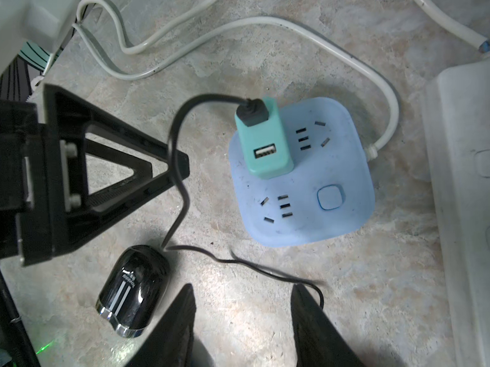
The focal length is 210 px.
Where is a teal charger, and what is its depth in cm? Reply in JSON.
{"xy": [265, 146], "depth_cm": 11.9}
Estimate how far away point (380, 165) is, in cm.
16.8
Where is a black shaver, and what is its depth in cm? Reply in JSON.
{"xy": [133, 287], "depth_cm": 19.2}
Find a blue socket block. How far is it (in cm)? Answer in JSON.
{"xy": [308, 225], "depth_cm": 15.0}
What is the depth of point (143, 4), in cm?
26.2
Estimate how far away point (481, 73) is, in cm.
13.2
